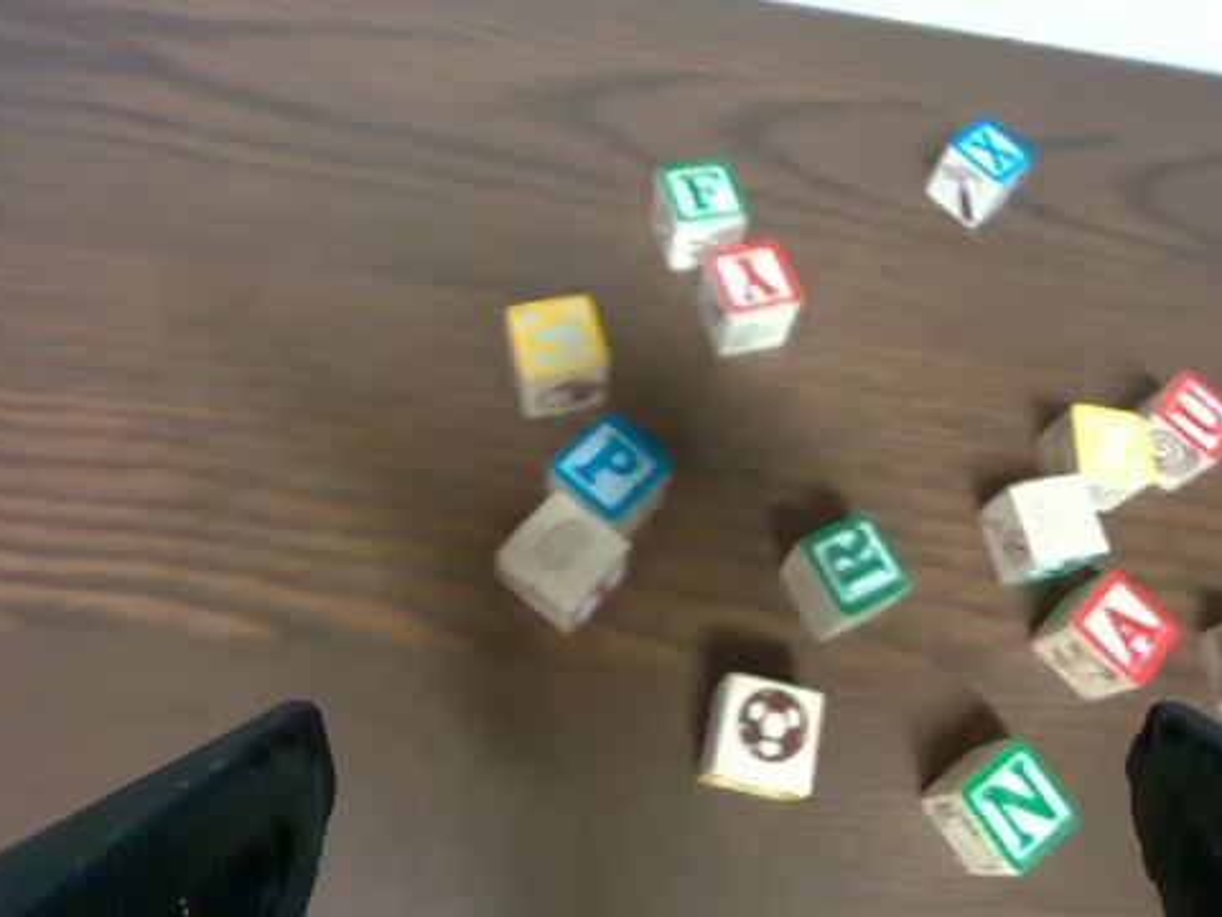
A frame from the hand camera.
The span of the yellow-faced cube at (x=556, y=334) from edge to edge is 32 mm.
The red-lettered cube at (x=749, y=281) is roughly 39 mm across.
Measured point to point, the ball cube at (x=765, y=717) and the red-lettered cube at (x=749, y=281) are 160 mm apart.
